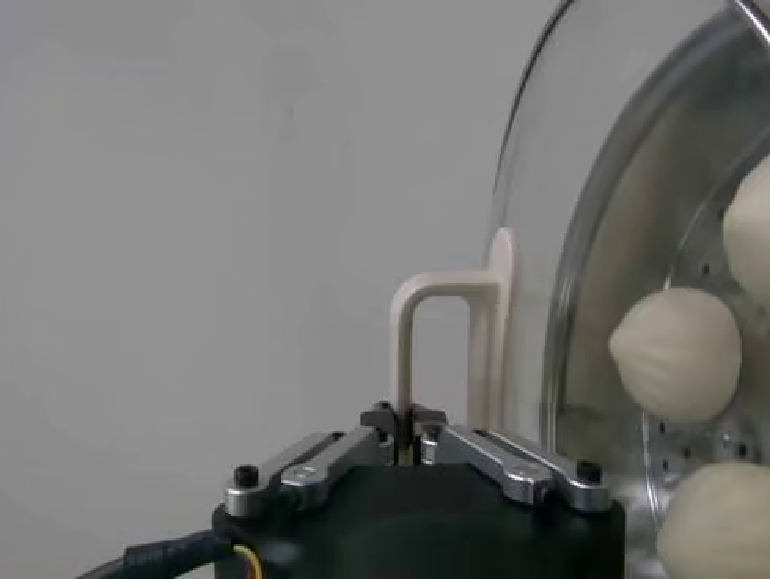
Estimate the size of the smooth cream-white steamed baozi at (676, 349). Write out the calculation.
Physical span ~ 7.5 cm
Opposite edges: (657, 291), (700, 420)
Span in pixels = sqrt((700 - 657)**2 + (420 - 291)**2) = 136 px
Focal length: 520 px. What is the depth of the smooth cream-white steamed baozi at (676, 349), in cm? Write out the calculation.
Distance = focal length * physical span / span in pixels = 520 * 7.5 / 136 = 28.7 cm
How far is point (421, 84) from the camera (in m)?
0.534
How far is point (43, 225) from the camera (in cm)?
53.6
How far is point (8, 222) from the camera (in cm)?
53.3
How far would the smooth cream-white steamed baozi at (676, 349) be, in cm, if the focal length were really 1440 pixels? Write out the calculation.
Distance = focal length * physical span / span in pixels = 1440 * 7.5 / 136 = 79.4 cm
